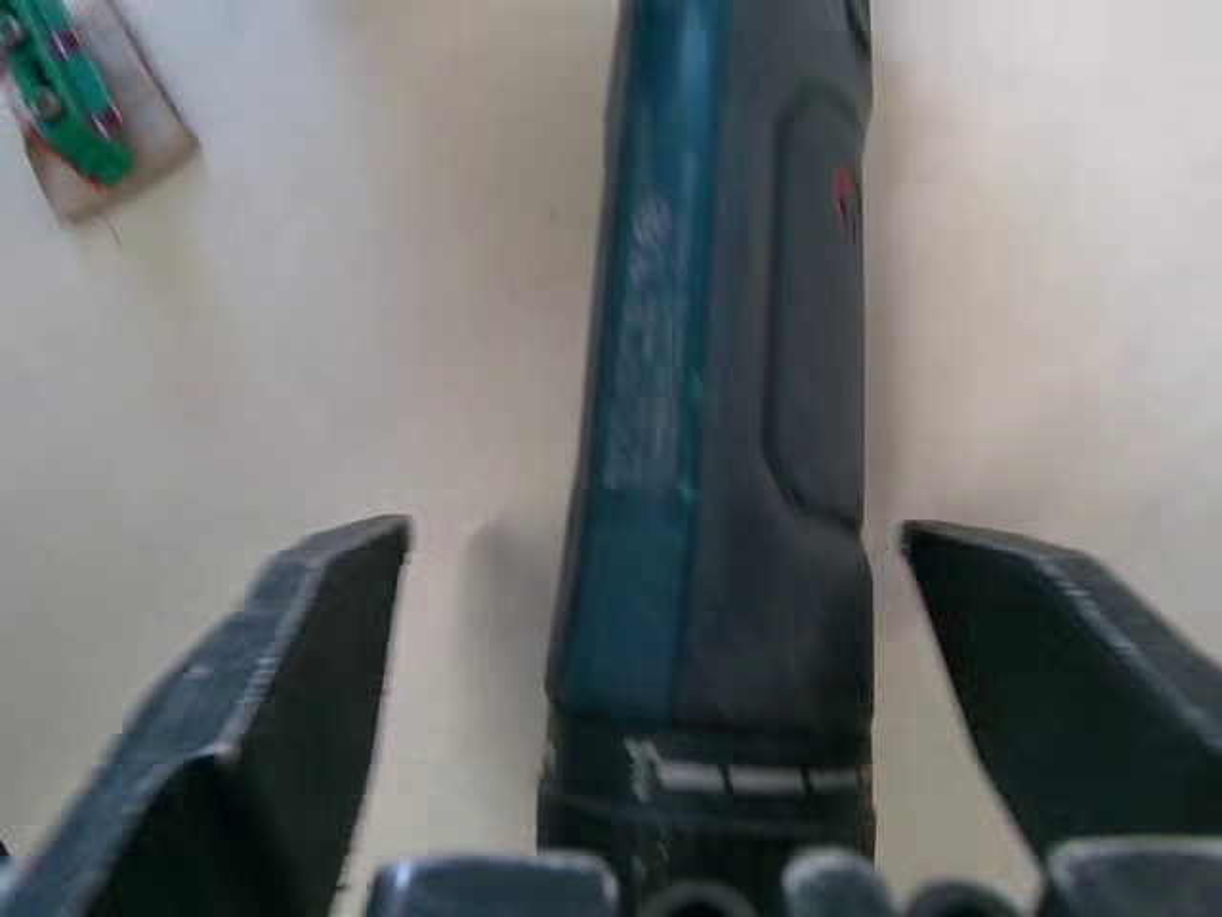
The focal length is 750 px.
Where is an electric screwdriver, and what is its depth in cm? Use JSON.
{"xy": [711, 673], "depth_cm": 7.3}
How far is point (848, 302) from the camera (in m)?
0.089
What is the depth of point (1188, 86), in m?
0.114
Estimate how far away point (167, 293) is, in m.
0.137
